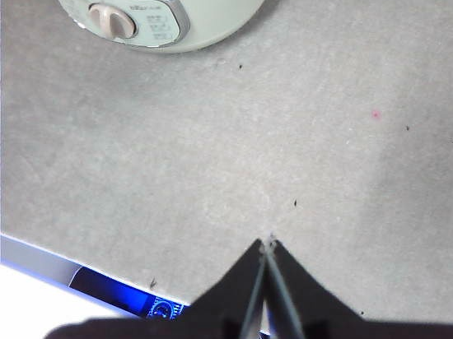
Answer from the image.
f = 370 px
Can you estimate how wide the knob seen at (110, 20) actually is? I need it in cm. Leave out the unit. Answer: 3.7
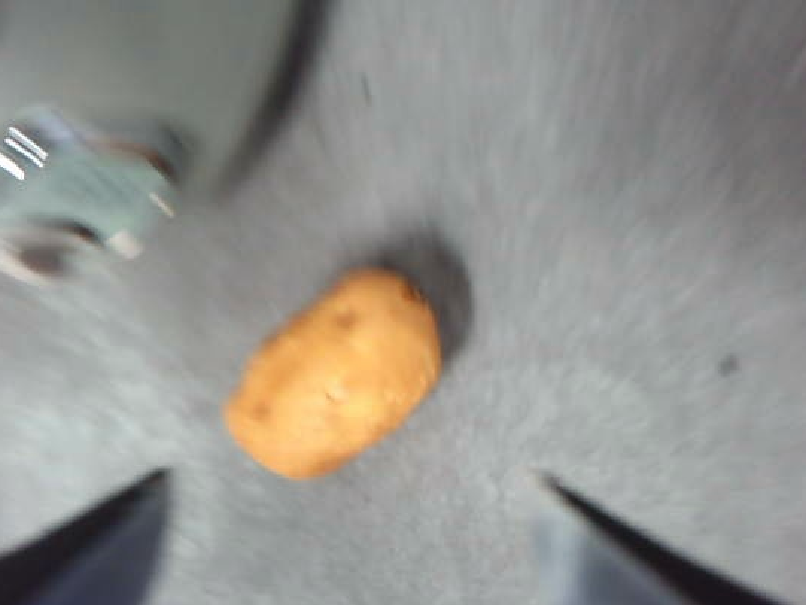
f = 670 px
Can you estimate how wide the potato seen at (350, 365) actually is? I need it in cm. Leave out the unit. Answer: 5.5
